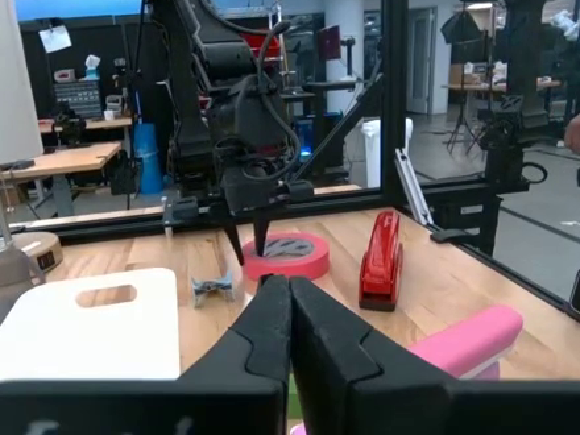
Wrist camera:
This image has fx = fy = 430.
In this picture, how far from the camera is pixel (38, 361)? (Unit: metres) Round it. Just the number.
0.36
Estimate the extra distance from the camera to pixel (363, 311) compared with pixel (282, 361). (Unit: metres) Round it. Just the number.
0.40
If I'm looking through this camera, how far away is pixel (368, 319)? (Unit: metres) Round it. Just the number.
0.45
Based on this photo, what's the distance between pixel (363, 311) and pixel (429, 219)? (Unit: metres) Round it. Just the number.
0.30
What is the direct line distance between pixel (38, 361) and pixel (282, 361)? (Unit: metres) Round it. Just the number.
0.38
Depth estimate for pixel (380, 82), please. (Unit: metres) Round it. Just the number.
0.74
